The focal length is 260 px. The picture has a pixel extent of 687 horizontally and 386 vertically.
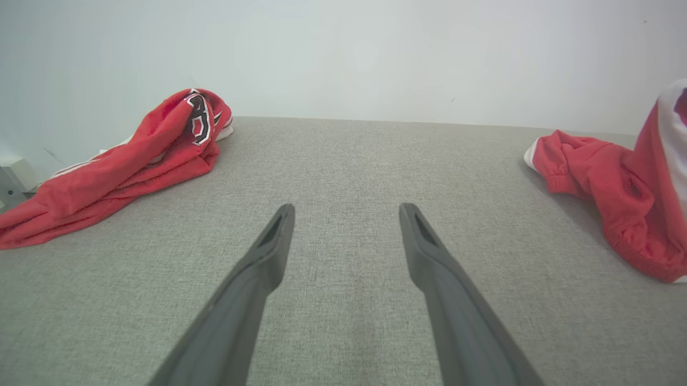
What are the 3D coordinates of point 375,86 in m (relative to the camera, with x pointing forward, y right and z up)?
(0.614, 0.075, 0.282)

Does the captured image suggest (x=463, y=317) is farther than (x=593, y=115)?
No

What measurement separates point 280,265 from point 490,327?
6.3 centimetres

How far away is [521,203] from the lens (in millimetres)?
265

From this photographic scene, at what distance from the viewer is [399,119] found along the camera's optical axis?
25.81 inches

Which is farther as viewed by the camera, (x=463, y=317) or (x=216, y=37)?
(x=216, y=37)

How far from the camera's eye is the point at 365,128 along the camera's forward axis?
1.372 ft

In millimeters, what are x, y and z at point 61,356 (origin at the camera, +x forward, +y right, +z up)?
(157, -182, -97)

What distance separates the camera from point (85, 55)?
0.57m

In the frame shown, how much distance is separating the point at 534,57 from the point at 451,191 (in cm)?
54.3

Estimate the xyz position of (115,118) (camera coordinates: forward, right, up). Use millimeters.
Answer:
(658, -594, 229)

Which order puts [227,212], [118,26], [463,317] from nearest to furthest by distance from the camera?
[463,317]
[227,212]
[118,26]

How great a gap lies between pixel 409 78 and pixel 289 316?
1.956 feet

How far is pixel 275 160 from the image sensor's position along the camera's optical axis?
1.071 feet

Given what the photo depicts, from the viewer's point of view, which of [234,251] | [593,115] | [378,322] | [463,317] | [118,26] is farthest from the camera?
[593,115]

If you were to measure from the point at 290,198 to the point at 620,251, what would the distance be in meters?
0.30

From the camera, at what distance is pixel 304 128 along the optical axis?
41.6 centimetres

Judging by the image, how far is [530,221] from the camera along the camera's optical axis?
9.73 inches

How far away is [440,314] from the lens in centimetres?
7.1

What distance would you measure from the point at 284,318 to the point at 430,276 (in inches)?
5.16

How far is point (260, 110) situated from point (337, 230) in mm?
527

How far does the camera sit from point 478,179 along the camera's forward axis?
29.6 cm
